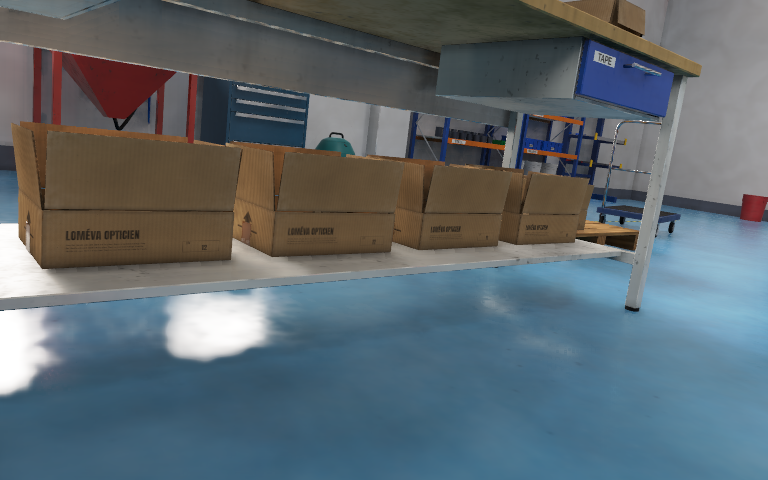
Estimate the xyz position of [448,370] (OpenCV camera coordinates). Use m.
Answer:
(0.144, 0.292, 1.261)

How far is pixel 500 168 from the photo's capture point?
7.017ft

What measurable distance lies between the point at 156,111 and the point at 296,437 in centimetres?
367.9

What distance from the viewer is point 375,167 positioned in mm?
1375

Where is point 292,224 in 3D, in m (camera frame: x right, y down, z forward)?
(-0.207, -0.035, 1.278)

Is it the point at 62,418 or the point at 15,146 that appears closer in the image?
the point at 62,418

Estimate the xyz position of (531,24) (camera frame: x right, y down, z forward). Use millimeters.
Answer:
(366, -534, 1398)

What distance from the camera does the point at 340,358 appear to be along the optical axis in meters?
1.256

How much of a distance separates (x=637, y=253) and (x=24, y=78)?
3794mm

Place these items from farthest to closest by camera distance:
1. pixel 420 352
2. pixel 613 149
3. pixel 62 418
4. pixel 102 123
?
1. pixel 613 149
2. pixel 102 123
3. pixel 420 352
4. pixel 62 418

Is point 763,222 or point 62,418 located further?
point 763,222

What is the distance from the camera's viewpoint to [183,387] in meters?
1.034

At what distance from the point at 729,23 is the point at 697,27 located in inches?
17.11

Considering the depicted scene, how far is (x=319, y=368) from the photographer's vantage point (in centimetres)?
118.9

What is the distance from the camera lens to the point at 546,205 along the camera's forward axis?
1902 mm

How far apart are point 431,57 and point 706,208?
795.4cm

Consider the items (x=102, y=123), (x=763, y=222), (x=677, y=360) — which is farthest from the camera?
(x=763, y=222)

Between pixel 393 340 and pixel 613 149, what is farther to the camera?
pixel 613 149

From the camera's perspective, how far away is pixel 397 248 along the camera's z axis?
1.548 metres

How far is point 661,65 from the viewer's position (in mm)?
1727

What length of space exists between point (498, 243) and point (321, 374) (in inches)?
34.99

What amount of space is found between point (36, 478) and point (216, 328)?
2.027ft

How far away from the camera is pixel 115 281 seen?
0.953 meters
